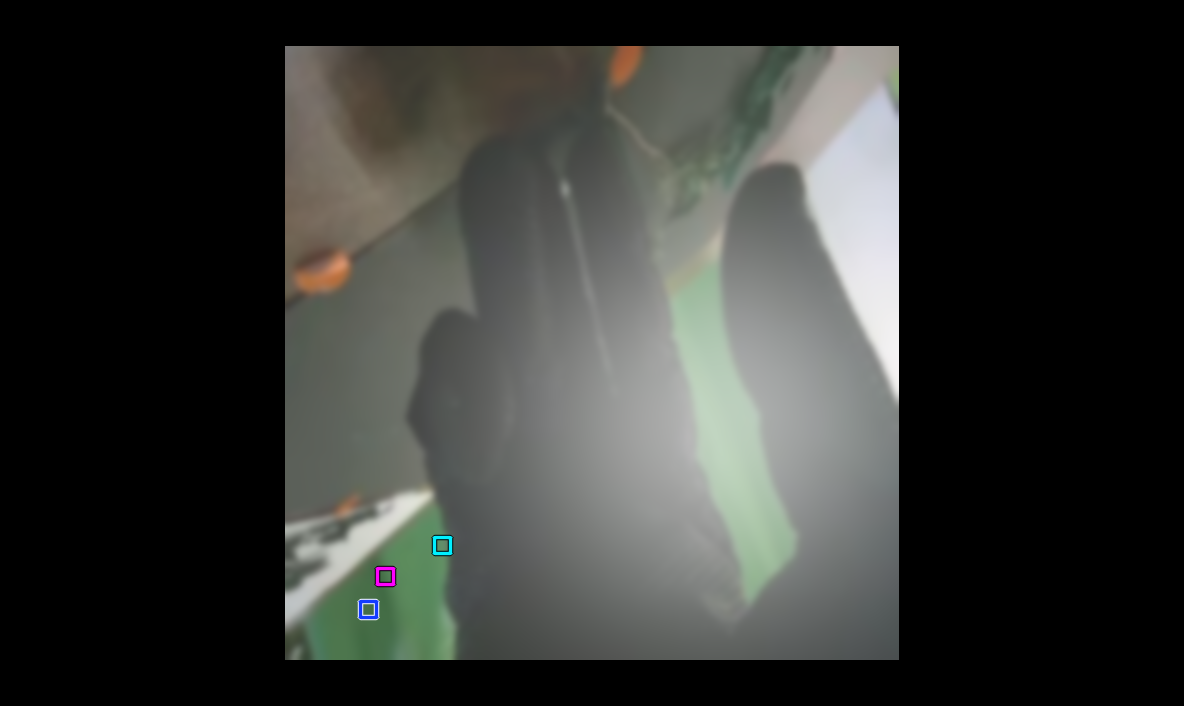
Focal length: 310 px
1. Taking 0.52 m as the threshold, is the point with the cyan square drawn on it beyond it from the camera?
Yes
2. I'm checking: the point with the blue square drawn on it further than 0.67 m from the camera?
Yes
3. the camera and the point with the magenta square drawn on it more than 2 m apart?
No
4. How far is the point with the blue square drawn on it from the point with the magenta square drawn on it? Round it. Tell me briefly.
About 0.1 m apart.
